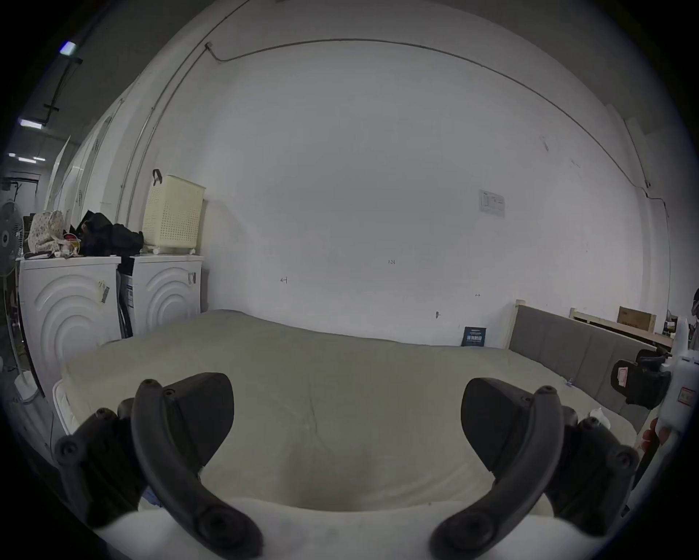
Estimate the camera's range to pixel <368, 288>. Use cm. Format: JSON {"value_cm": 122.8}
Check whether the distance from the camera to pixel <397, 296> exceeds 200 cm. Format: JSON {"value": false}
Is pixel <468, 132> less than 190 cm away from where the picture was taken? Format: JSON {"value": true}
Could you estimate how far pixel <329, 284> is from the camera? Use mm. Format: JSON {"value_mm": 1242}
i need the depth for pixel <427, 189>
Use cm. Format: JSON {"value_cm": 116.5}
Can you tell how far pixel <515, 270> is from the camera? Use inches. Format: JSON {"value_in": 45.4}
